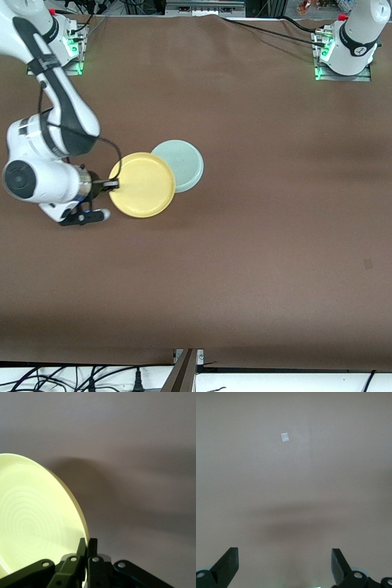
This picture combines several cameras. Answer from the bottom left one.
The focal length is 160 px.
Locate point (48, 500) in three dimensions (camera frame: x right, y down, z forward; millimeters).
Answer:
(-58, 13, 185)

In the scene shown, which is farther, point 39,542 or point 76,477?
point 76,477

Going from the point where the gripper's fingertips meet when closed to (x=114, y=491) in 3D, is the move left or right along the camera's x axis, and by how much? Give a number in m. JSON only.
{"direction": "right", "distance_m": 0.034}

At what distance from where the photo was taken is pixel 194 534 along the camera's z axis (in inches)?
9.02

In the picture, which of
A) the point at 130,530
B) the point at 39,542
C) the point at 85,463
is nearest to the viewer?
the point at 39,542

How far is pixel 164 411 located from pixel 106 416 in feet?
0.230

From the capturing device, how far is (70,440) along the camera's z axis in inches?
9.03

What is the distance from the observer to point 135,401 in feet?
0.623

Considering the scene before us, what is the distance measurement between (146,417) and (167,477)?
0.273 ft

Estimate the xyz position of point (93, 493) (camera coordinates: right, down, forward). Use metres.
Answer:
(-0.007, 0.006, 0.252)

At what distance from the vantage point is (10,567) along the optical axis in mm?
221

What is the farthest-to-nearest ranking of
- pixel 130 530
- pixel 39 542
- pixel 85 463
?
1. pixel 130 530
2. pixel 85 463
3. pixel 39 542

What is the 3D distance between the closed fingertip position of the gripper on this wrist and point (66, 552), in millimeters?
38

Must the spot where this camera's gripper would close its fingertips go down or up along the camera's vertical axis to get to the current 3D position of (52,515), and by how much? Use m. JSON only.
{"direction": "up", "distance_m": 0.030}

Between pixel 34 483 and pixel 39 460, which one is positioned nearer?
pixel 34 483

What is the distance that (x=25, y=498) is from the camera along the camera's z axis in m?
0.200

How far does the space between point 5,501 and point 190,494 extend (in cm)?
25.3

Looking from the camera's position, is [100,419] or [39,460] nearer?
[100,419]

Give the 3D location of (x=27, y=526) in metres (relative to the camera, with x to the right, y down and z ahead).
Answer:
(-0.095, 0.049, 0.211)

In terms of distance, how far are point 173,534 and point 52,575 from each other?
0.198 m

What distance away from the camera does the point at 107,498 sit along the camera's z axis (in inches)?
9.82

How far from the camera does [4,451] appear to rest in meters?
0.265

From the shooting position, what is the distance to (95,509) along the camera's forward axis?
0.263 m

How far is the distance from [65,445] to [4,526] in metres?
0.146

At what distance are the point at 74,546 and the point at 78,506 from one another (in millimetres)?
54

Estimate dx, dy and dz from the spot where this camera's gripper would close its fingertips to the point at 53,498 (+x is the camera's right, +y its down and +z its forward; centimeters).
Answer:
(-4.2, -5.1, 1.7)

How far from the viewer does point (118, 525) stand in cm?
26.2
